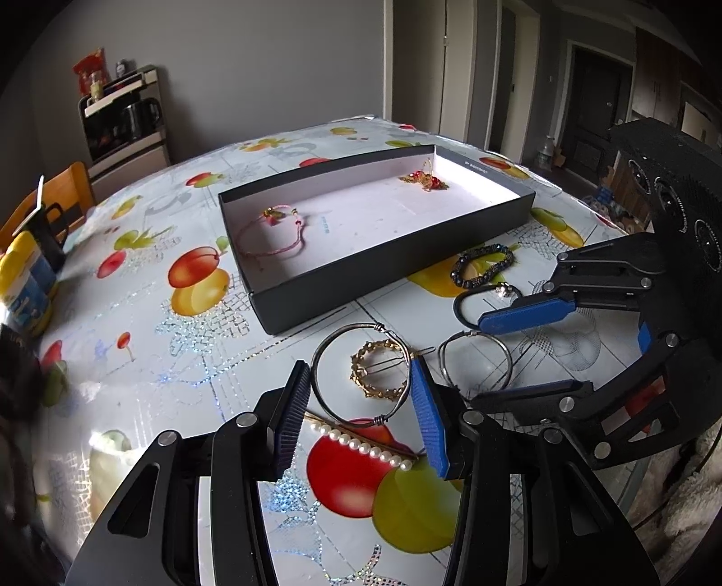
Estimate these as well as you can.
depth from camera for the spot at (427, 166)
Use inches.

About 14.0 inches from the camera.

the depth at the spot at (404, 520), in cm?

Roughly 9.9 centimeters.

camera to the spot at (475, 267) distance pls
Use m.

Approximately 0.221 meters.

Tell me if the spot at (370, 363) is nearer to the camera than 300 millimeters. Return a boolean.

True

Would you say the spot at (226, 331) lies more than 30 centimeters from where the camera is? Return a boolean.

False

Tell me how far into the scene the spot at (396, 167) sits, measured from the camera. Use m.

Looks like 0.334 meters.

